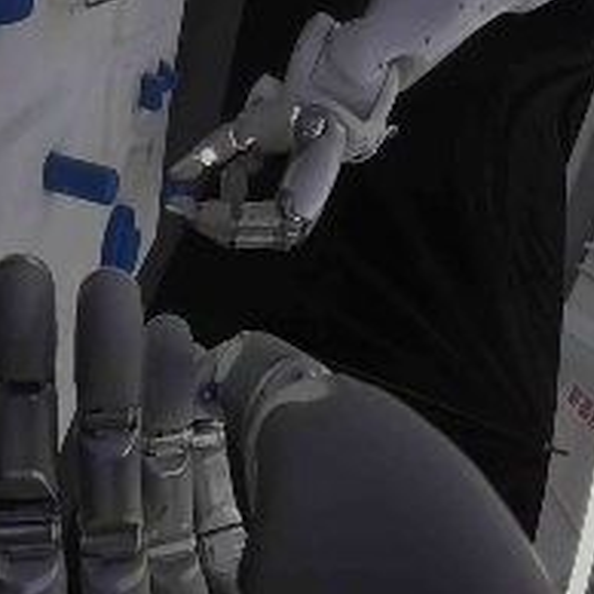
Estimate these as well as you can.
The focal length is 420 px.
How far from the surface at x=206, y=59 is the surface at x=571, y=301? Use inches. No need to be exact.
My estimate is 125 inches.
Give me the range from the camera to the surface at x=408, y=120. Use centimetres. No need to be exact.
It's roughly 109 centimetres from the lens.
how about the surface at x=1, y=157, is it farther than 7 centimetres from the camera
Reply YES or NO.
YES
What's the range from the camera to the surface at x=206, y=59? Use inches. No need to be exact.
22 inches.
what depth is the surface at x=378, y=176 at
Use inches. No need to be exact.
Close to 41 inches.
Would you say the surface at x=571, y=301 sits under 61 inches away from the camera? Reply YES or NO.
NO
